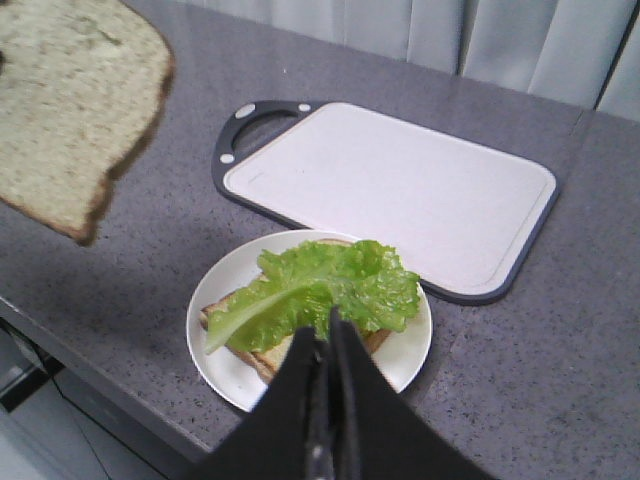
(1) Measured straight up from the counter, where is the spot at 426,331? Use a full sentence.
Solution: The spot at 426,331 is 20 mm above the counter.
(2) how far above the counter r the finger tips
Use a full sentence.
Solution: The tool tip's height over the counter is 213 mm.
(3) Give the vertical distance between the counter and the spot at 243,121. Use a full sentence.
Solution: The spot at 243,121 is 16 mm above the counter.
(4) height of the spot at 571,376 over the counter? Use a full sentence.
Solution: Relative to the counter, the height of the spot at 571,376 is 0 mm.
